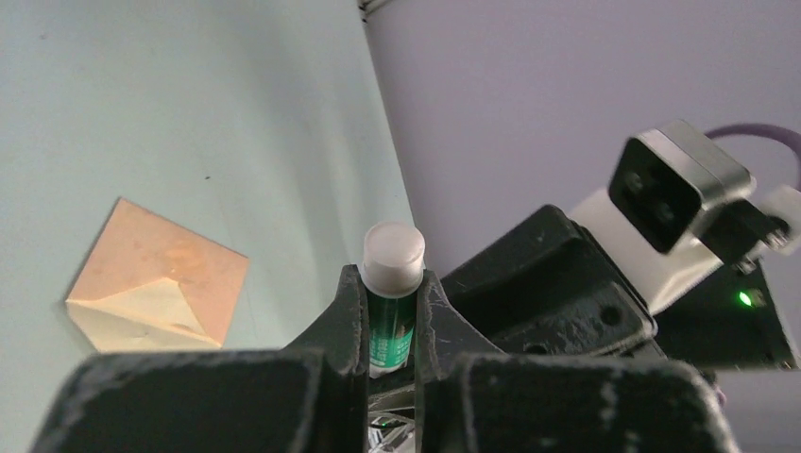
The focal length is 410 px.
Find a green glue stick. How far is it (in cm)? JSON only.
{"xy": [390, 269], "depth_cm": 11.5}
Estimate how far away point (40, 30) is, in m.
0.40
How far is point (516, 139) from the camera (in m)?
0.82
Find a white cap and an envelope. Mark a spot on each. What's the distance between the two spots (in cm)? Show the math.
White cap: at (393, 240), depth ≈ 11.8 cm
Envelope: at (154, 294), depth ≈ 42.8 cm
Offset across the image ≈ 27.0 cm
Depth offset = 42.8 − 11.8 = 31.0 cm
Distance = √(offset across the image² + depth offset²) = √(27.0² + 31.0²) = 41.1 cm
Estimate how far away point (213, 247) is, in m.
0.49
